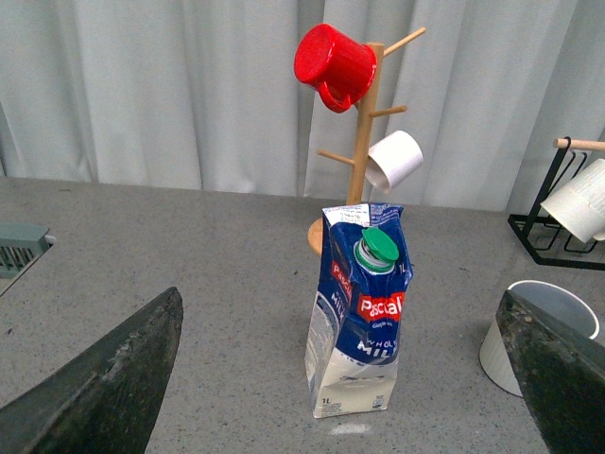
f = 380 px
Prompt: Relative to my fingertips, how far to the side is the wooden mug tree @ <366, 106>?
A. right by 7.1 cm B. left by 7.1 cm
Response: A

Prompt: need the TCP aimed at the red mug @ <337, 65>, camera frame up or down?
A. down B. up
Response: B

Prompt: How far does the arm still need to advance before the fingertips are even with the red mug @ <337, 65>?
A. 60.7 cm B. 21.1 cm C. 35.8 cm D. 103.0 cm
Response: C

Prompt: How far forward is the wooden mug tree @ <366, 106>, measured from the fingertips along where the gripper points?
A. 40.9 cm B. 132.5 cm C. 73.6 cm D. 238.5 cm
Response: A

